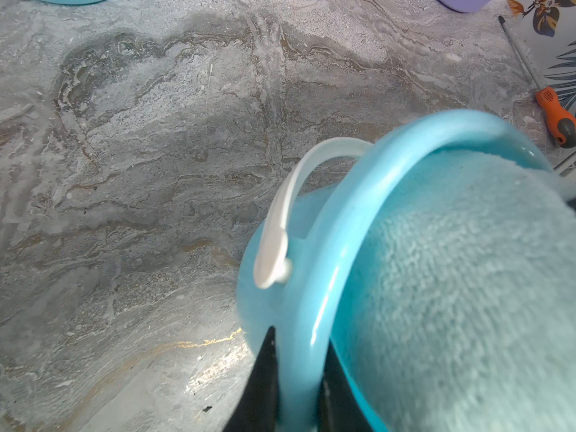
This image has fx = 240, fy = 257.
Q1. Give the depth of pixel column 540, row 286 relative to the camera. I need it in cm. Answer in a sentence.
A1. Looking through the camera, pixel column 540, row 286 is about 5.7 centimetres away.

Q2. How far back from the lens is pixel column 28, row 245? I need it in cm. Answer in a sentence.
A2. Pixel column 28, row 245 appears at a camera distance of 21.4 centimetres.

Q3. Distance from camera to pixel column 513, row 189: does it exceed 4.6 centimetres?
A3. Yes.

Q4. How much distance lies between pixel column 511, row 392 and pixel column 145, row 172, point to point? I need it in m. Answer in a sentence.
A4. Going straight from pixel column 511, row 392 to pixel column 145, row 172 covers 0.268 metres.

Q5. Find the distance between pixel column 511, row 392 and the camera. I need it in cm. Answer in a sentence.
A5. Pixel column 511, row 392 is at a depth of 5.5 centimetres.

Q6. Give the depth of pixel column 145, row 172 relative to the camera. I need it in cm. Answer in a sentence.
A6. Pixel column 145, row 172 lies at roughly 23.4 centimetres from the camera.

